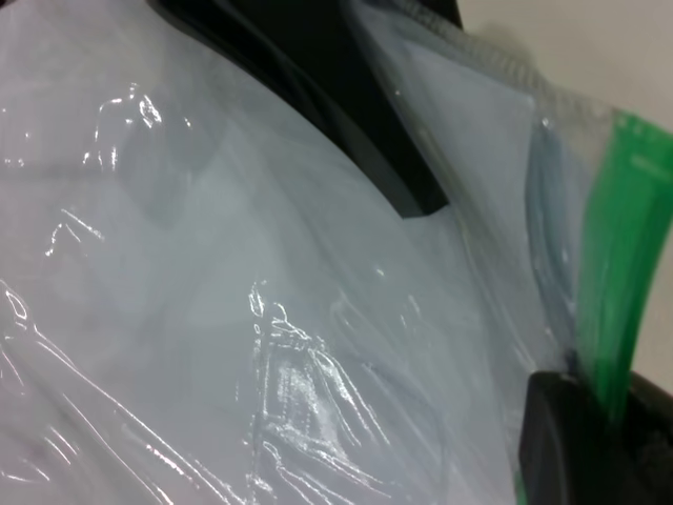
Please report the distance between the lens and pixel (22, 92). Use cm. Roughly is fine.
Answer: 25 centimetres
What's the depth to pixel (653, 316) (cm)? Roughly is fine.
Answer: 19 centimetres
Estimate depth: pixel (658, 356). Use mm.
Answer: 182 millimetres
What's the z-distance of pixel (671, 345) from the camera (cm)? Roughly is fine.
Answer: 18 centimetres
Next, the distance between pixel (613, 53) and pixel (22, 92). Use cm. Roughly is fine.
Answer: 22 centimetres
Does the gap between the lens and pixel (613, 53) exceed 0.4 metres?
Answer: No
